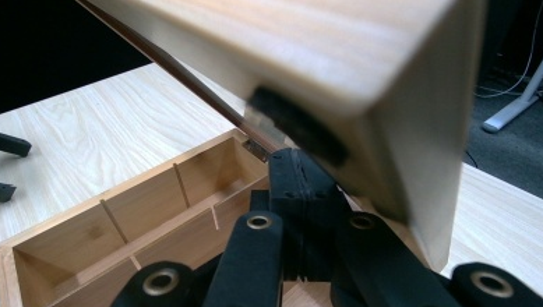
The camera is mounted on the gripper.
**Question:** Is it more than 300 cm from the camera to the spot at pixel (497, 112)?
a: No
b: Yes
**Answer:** a

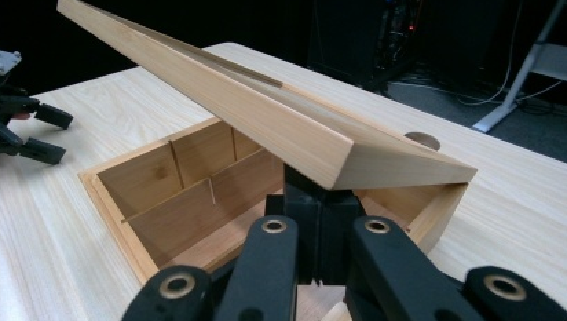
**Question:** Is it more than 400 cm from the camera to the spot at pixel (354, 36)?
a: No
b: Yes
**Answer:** a

